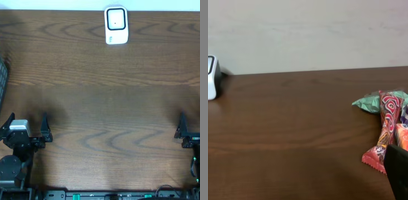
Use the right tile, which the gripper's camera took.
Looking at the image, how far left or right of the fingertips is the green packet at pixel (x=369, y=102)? 172 mm to the right
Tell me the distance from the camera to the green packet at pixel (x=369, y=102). 386 mm
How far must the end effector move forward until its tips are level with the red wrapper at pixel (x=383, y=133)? 179 mm
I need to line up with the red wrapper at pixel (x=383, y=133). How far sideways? 159 mm to the right
